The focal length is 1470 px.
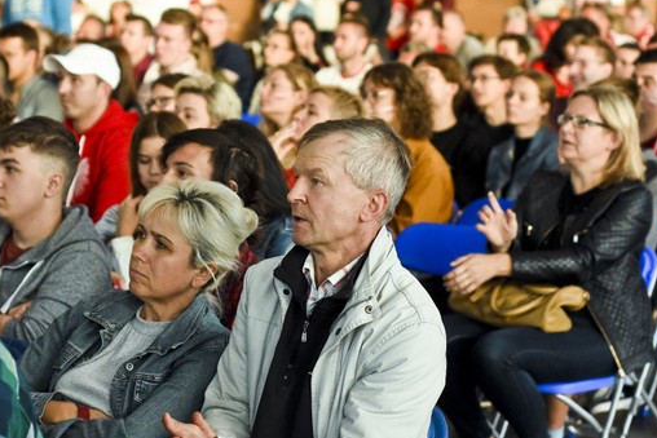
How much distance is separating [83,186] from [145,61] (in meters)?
3.68

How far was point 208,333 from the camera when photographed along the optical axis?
3.22 m

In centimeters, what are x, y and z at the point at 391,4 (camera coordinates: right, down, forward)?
(56, -193, 1327)

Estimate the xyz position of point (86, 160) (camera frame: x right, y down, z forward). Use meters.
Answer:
(-1.04, -0.25, 6.29)

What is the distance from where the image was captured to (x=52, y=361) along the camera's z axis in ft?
11.0

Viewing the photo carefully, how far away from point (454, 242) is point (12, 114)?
1.93 m

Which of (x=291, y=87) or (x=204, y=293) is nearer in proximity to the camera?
(x=204, y=293)

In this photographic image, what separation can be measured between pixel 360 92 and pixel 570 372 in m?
3.04

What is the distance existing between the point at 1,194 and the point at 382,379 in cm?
177

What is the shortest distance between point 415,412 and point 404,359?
11 cm

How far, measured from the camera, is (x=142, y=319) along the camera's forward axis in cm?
333

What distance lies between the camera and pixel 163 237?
335 centimetres

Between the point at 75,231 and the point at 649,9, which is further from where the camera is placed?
the point at 649,9

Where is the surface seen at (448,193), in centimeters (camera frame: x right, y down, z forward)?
(48, -10, 597)

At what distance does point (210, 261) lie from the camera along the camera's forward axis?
3.37 metres

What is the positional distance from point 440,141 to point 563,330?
9.03ft

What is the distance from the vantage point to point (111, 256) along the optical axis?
468 centimetres

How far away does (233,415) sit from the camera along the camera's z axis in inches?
122

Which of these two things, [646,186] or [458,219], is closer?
[646,186]

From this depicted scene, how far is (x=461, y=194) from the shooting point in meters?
7.27

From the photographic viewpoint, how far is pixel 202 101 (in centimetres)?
597

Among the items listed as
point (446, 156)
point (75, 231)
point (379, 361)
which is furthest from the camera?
point (446, 156)

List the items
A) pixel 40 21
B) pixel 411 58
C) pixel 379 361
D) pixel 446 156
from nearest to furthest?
pixel 379 361 < pixel 446 156 < pixel 411 58 < pixel 40 21
